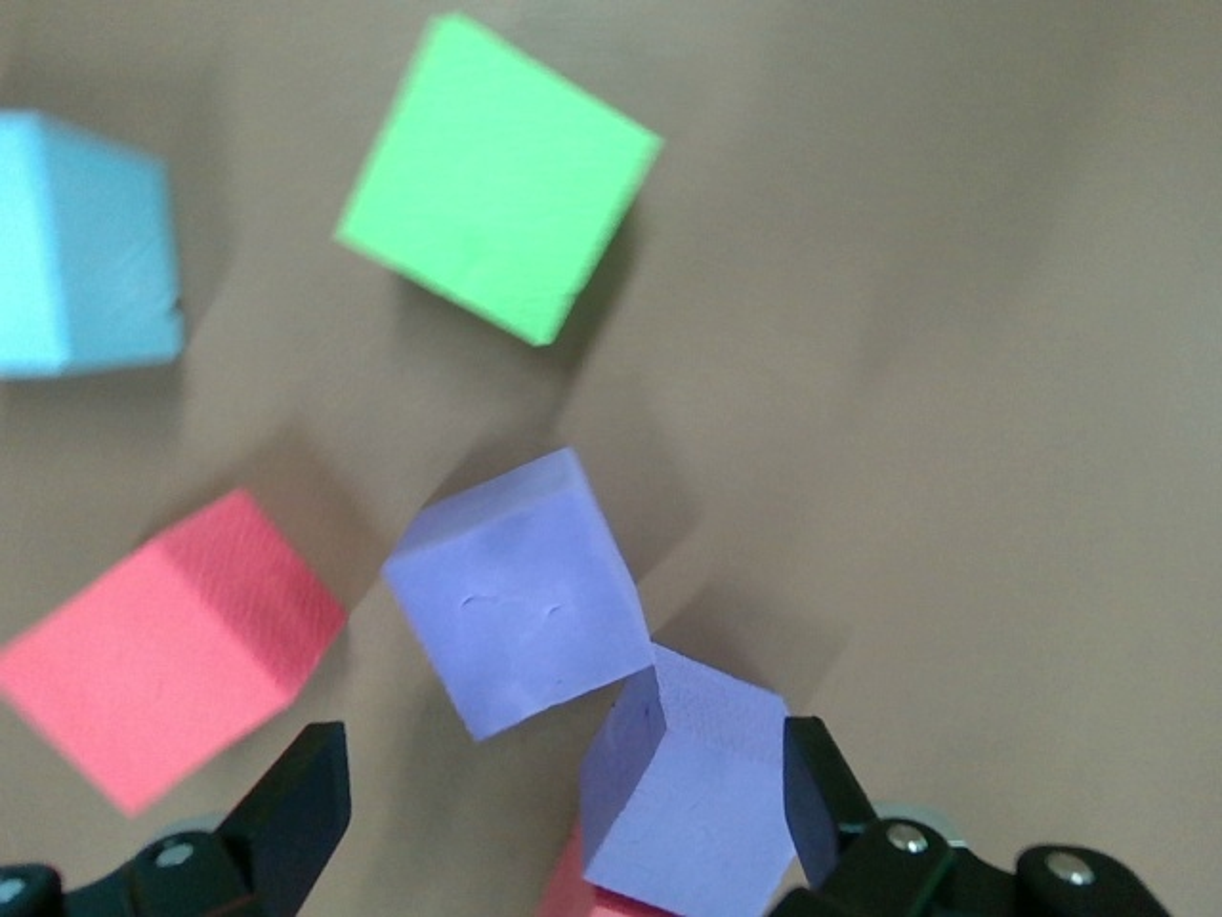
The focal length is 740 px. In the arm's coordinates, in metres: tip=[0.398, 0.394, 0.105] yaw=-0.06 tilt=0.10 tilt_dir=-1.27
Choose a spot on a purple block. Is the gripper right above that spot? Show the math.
Purple block: at (510, 583)
Where the gripper would land: (569, 642)
Gap right in the image: about -0.015 m
Gap up in the image: about 0.018 m
Image right, in the arm's axes = (cos(yaw), sin(yaw)) = (cos(-0.06), sin(-0.06)) = (0.998, -0.060)
Image up, in the arm's axes = (-sin(yaw), cos(yaw)) = (0.060, 0.998)
Move = gap right * image right + gap up * image up = -0.015 * (0.998, -0.060) + 0.018 * (0.060, 0.998) = (-0.014, 0.019) m
New position = tip + move = (0.398, 0.394) + (-0.014, 0.019) = (0.384, 0.413) m
Distance to move = sqrt((-0.014)^2 + 0.019^2) = 0.024 m
Lined up (within 0.02 m)? 0.024 >= 0.02, so no
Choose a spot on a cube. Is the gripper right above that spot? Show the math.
Cube: at (499, 182)
Where the gripper would land: (569, 642)
Gap right in the image: about -0.014 m
Gap up in the image: about 0.122 m
Image right, in the arm's axes = (cos(yaw), sin(yaw)) = (cos(-0.06), sin(-0.06)) = (0.998, -0.060)
Image up, in the arm's axes = (-sin(yaw), cos(yaw)) = (0.060, 0.998)
Move = gap right * image right + gap up * image up = -0.014 * (0.998, -0.060) + 0.122 * (0.060, 0.998) = (-0.007, 0.123) m
New position = tip + move = (0.398, 0.394) + (-0.007, 0.123) = (0.391, 0.517) m
Distance to move = sqrt((-0.007)^2 + 0.123^2) = 0.123 m
Lined up (within 0.02 m)? 0.123 >= 0.02, so no
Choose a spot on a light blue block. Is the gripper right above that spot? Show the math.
Light blue block: at (86, 224)
Where the gripper would land: (569, 642)
Gap right in the image: about -0.128 m
Gap up in the image: about 0.115 m
Image right, in the arm's axes = (cos(yaw), sin(yaw)) = (cos(-0.06), sin(-0.06)) = (0.998, -0.060)
Image up, in the arm's axes = (-sin(yaw), cos(yaw)) = (0.060, 0.998)
Move = gap right * image right + gap up * image up = -0.128 * (0.998, -0.060) + 0.115 * (0.060, 0.998) = (-0.121, 0.122) m
New position = tip + move = (0.398, 0.394) + (-0.121, 0.122) = (0.277, 0.516) m
Distance to move = sqrt((-0.121)^2 + 0.122^2) = 0.172 m
Lined up (within 0.02 m)? 0.172 >= 0.02, so no
